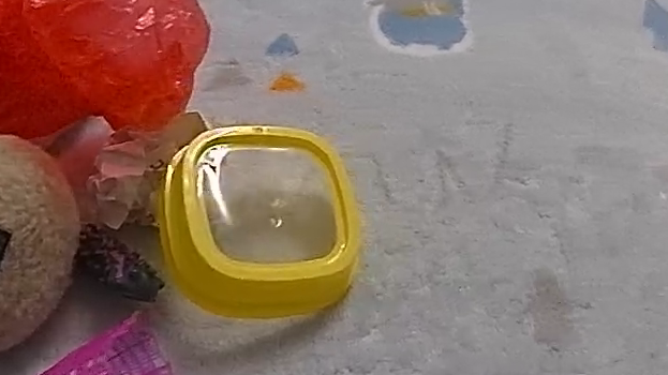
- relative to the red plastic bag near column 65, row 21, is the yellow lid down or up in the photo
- Down
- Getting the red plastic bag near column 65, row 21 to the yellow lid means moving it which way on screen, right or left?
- Right
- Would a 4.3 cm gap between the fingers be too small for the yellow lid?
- Yes
